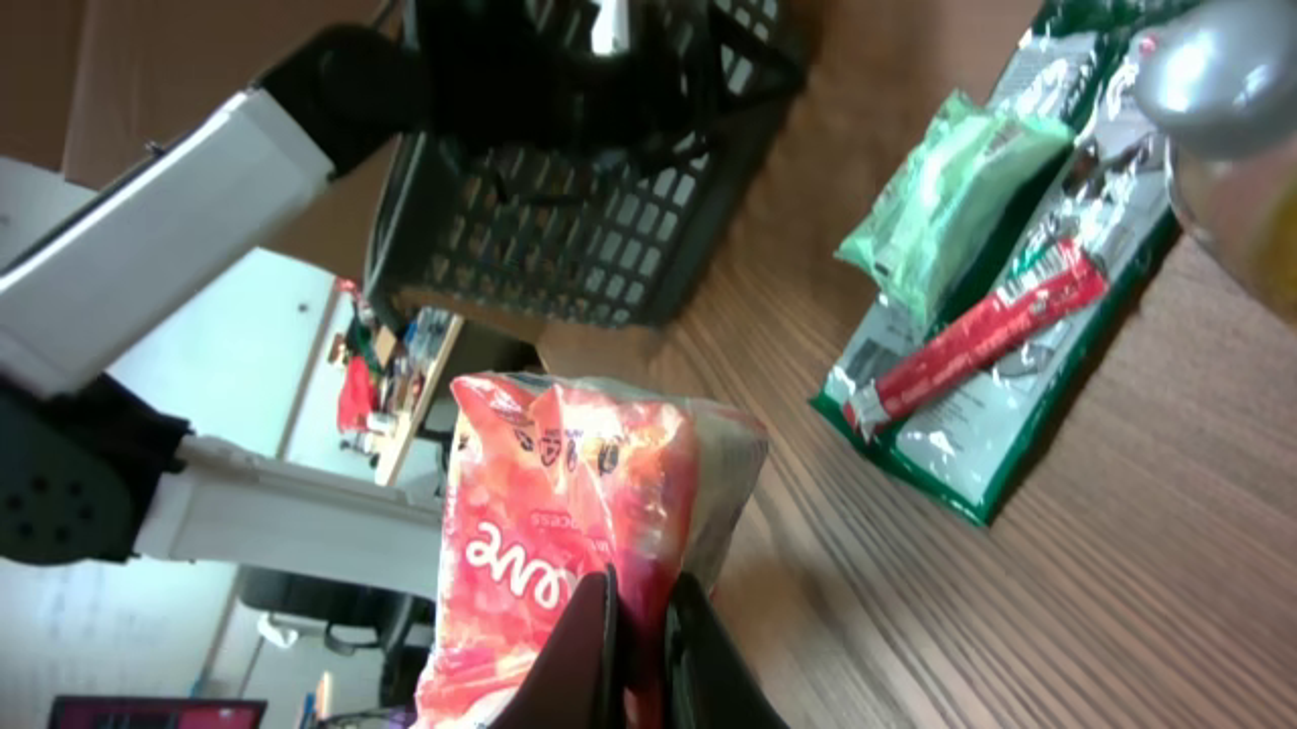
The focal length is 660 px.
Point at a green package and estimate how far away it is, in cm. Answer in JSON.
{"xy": [917, 241], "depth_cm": 35.9}
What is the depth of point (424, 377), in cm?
212.4
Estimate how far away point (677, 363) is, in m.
0.628
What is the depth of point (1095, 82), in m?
0.329
